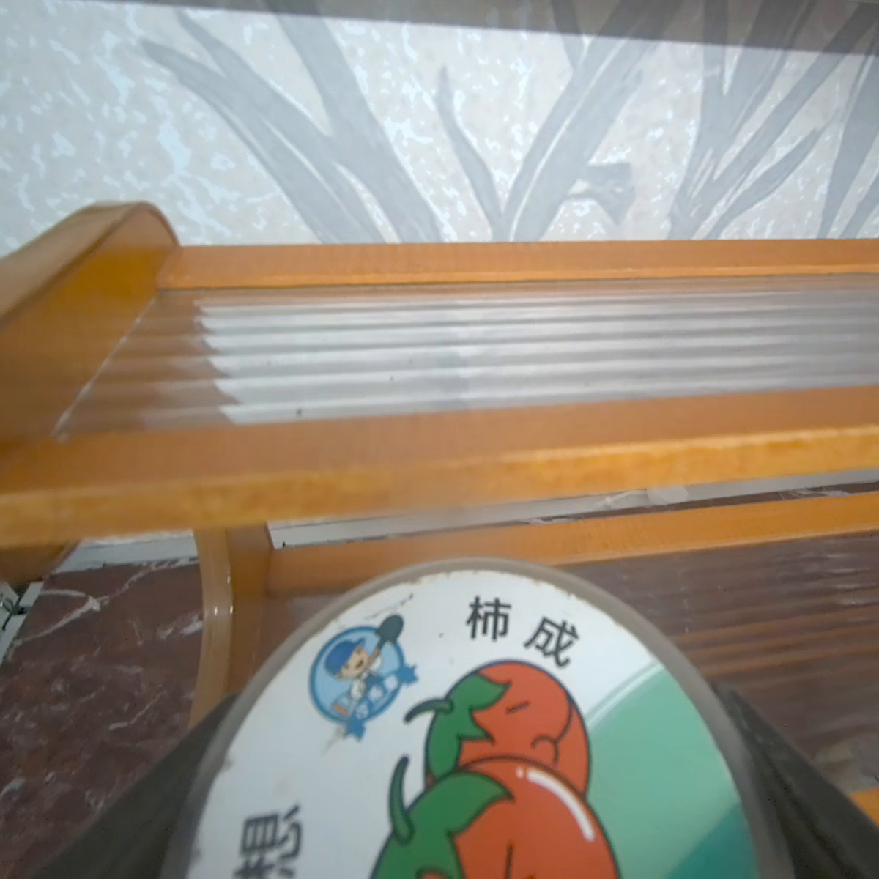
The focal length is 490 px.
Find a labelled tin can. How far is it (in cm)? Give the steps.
Position in the image: (475, 727)
Edges: (224, 718), (730, 718)
Size in the image = 730 − 224 = 506 px
True size ≈ 8.0 cm
Distance from the camera = focal length × true size / size in the image = 490 × 8.0 / 506 = 7.7 cm
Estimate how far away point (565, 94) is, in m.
0.311
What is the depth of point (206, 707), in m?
0.163
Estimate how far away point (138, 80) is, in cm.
26.6
